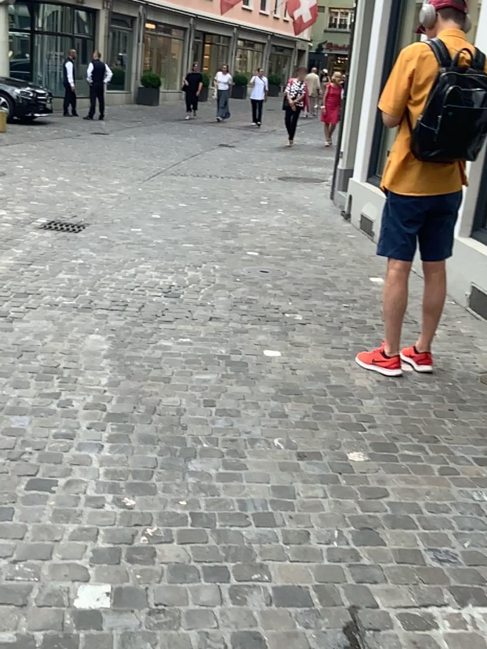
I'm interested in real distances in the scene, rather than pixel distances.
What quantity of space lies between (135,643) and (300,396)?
189 cm

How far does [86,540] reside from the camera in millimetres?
2522

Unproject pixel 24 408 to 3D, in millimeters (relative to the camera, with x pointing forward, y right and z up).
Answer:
(3452, -872, -335)

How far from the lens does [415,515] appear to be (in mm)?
2840

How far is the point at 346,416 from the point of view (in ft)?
12.0

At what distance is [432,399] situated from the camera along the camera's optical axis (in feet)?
12.9

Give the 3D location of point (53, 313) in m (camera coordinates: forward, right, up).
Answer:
(4.76, -1.04, 0.06)

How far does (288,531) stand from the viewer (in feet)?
8.75

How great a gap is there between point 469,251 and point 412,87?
1.37 m

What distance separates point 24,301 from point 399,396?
87.3 inches

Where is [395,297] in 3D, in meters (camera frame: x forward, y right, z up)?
(4.16, 0.71, 0.13)

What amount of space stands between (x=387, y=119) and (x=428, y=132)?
0.61 feet

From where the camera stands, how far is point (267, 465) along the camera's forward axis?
123 inches

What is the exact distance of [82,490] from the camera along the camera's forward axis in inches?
111

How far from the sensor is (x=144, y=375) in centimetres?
395

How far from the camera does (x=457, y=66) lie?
3.82m
